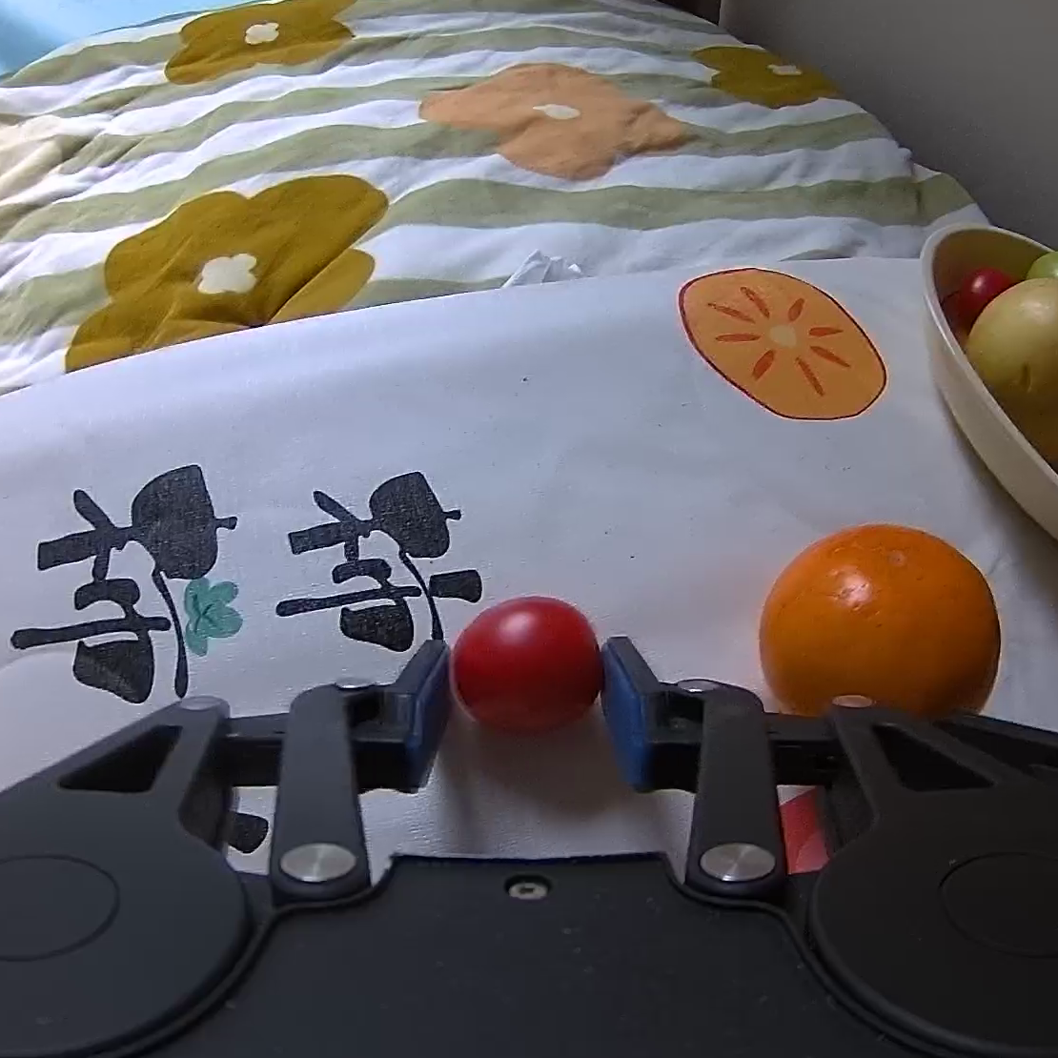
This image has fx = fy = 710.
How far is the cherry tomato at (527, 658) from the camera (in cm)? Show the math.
Actual size ≈ 2.9 cm
Opposite edges: (527, 597), (527, 733)
Apparent size = 733 - 597 = 136 px
Distance from the camera = focal length × actual size / apparent size = 710 × 2.9 / 136 = 15.1 cm
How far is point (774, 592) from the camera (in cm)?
15.9
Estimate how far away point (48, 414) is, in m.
0.195
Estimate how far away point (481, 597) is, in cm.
17.9
